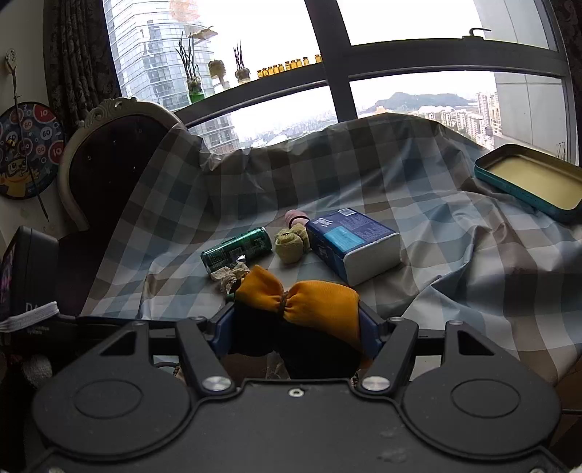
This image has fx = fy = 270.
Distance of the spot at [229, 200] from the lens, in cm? 83.3 cm from the camera.
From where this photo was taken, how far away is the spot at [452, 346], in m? Looks like 0.069 m.
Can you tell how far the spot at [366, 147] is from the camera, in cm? The depth is 73.6 cm.
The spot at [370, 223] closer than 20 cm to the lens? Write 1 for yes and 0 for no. 0
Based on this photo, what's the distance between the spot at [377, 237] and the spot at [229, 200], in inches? Just about 22.1 in.
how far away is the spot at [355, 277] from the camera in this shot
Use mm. Looks like 398 mm.
